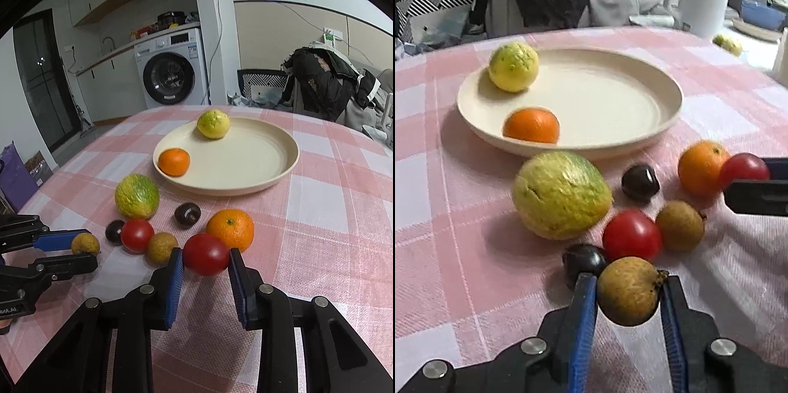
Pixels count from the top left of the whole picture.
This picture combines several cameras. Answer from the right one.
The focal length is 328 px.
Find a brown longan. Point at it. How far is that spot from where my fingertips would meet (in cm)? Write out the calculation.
Where the fingertips would meet: at (628, 283), depth ≈ 13.1 cm
Brown longan: at (631, 297), depth ≈ 11.3 cm
Ahead = object depth − fingertip depth = 11.3 − 13.1 = -1.8 cm
Right of the fingertips ≈ 0.1 cm
Down from the fingertips ≈ 0.1 cm
Straight-line distance = √(ahead² + right² + down²) = √((-1.8)² + 0.1² + 0.1²) = 1.8 cm
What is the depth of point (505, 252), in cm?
17.5
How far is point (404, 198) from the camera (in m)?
0.190
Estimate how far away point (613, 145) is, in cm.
21.1
